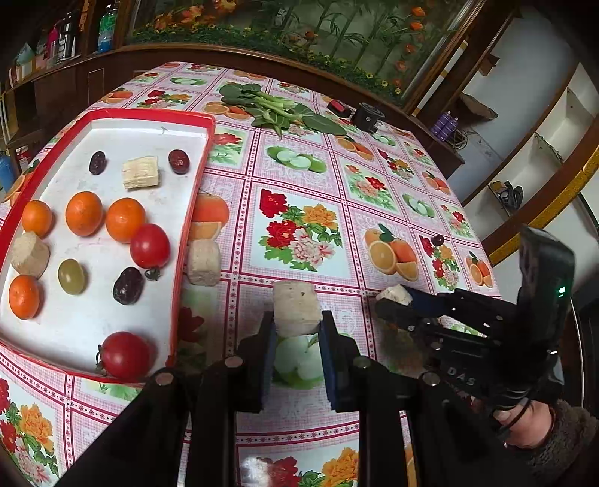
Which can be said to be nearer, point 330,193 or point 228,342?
point 228,342

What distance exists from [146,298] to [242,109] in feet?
1.143

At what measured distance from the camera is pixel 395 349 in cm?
19.6

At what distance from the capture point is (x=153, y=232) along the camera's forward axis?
5.44 inches

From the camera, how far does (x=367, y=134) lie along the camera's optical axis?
1.592 feet

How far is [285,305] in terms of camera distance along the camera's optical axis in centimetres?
11.2

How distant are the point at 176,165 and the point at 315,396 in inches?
9.58

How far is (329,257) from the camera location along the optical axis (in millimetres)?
225

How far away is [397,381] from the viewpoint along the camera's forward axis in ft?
0.228

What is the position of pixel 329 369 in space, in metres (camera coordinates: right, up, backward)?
(0.012, -0.042, -0.078)

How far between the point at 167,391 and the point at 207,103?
419 mm

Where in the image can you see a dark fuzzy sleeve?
(565, 442)

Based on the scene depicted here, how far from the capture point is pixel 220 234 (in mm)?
193

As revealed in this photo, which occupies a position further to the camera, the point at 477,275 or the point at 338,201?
the point at 477,275

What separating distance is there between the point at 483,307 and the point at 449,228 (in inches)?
11.32

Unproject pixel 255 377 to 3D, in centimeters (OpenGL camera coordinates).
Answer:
(-1.5, -4.2, -7.3)

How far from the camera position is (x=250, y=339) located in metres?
0.094

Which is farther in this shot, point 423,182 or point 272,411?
point 423,182
